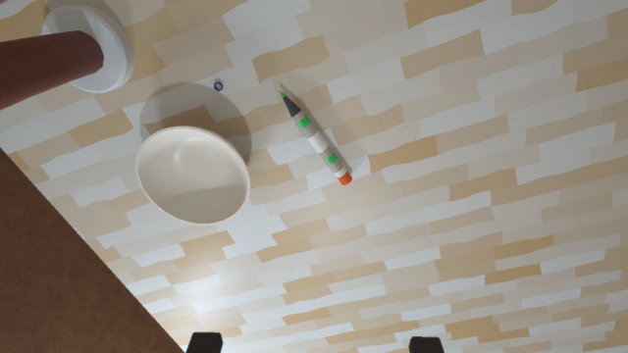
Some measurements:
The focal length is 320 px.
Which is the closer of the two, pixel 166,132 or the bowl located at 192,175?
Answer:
pixel 166,132
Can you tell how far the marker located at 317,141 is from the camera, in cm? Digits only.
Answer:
39.1
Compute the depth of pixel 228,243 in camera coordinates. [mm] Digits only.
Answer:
498
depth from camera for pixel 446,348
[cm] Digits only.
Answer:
61.0
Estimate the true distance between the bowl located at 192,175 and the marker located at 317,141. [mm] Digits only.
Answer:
181
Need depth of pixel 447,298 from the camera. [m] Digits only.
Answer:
0.542
